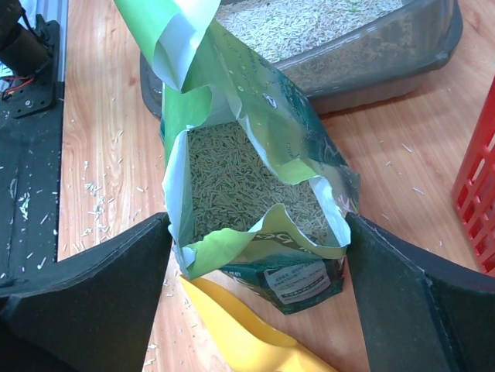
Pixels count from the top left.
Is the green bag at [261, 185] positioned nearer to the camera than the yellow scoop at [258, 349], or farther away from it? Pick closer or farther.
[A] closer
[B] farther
[A]

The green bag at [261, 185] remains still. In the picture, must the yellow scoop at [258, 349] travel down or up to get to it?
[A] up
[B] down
[A]

